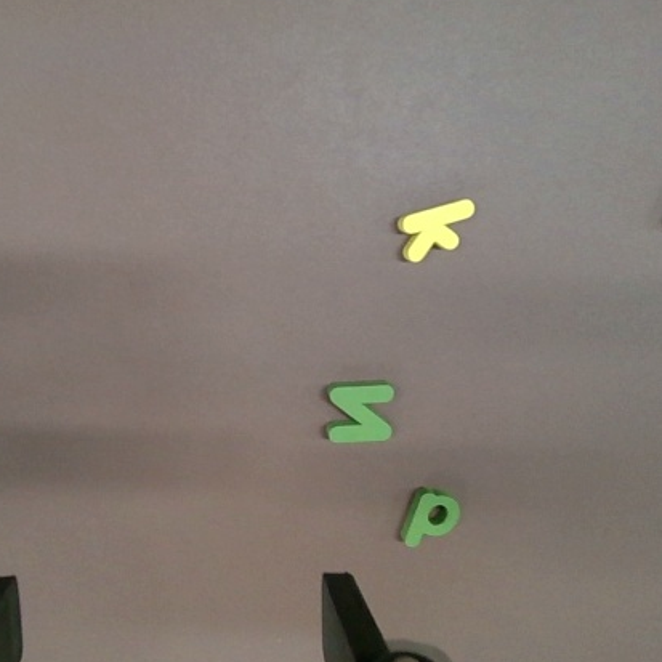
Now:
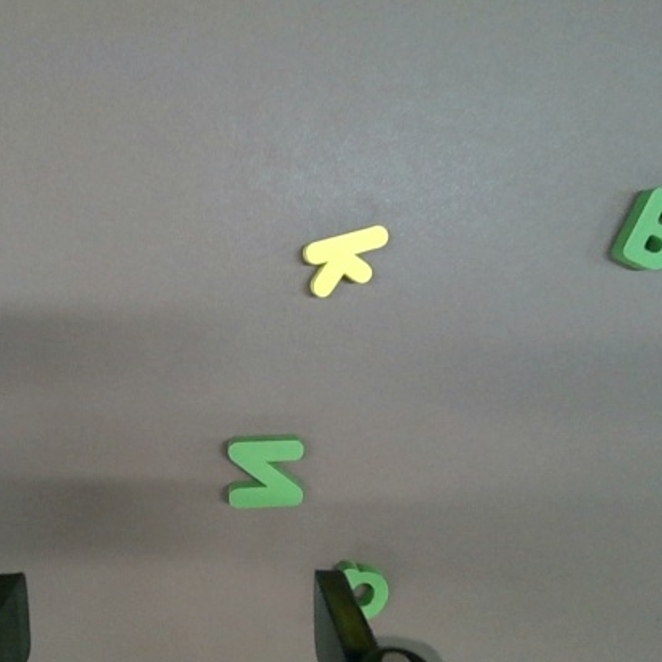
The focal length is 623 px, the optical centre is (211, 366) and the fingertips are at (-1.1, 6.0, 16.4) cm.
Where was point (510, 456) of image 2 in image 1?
[574, 398]
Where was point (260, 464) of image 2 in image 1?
[356, 405]
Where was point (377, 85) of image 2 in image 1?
[469, 72]
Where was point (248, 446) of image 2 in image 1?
[346, 390]
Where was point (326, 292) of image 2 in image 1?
[418, 258]
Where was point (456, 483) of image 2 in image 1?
[524, 421]
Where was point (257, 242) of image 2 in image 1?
[358, 214]
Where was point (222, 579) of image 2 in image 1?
[318, 503]
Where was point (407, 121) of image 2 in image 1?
[495, 104]
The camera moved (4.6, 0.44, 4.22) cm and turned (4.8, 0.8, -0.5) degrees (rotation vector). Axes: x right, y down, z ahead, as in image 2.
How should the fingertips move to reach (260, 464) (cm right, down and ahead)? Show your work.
Match in image 1: (356, 405)
Lens distortion: small
Corrected for the turn = (356, 405) rotated by (-4.8, -0.8, 0.5) degrees = (348, 459)
Disparity in x = 348 − 260 = 88 px
Pixels from centre = 348 − 211 = 137 px
Depth = (focal length × move right − pixels from centre × move ahead) / disparity = (623 × 4.6 − 137 × 4.22) / 88 = (2865.8 − 578.14) / 88 = 2287.66 / 88 = 26.0 cm
Right of the camera = (x − centre x) × depth / focal length = (260 − 211) × 26.0 / 623 = 2.0 cm
Down from the camera = (y − centre y) × depth / focal length = (464 − 366) × 26.0 / 623 = 4.1 cm
From the fingertips = (right, down, depth) − fingertips = (2.0, 4.1, 26.0) − (-1.1, 6.0, 16.4) = (3.1, -1.9, 9.6) cm
Would closing now pinch that exact spot? no
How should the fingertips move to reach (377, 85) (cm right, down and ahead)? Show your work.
Match in image 1: (469, 72)
Lens distortion: small
Corrected for the turn = (469, 72) rotated by (-4.8, -0.8, 0.5) degrees = (452, 137)
Disparity in x = 452 − 377 = 75 px
Pixels from centre = 452 − 211 = 241 px
Depth = (focal length × move right − pixels from centre × move ahead) / disparity = (623 × 4.6 − 241 × 4.22) / 75 = (2865.8 − 1017.02) / 75 = 1848.78 / 75 = 24.7 cm
Right of the camera = (x − centre x) × depth / focal length = (377 − 211) × 24.7 / 623 = 6.6 cm
Down from the camera = (y − centre y) × depth / focal length = (85 − 366) × 24.7 / 623 = -11.1 cm
From the fingertips = (right, down, depth) − fingertips = (6.6, -11.1, 24.7) − (-1.1, 6.0, 16.4) = (7.7, -17.1, 8.3) cm
Would closing now pinch that exact spot? no
